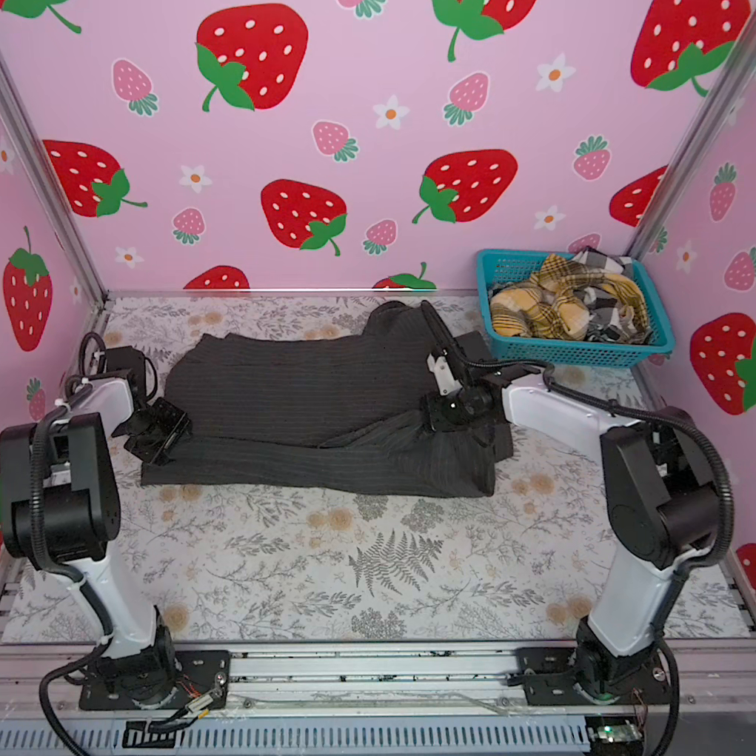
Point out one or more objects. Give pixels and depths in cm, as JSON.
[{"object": "yellow plaid shirt in basket", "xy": [544, 306], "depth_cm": 107.3}, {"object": "grey white shirt in basket", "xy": [607, 320], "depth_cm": 100.7}]
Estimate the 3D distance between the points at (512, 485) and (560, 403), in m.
0.38
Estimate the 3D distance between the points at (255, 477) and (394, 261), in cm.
56.6
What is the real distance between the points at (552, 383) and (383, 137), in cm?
56.7
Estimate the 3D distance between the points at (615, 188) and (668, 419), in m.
0.71
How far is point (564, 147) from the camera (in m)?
1.01
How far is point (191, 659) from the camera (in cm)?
76.5
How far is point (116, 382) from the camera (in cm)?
70.3
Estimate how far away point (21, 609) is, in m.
0.82
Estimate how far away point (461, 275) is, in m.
1.24
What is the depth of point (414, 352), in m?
1.12
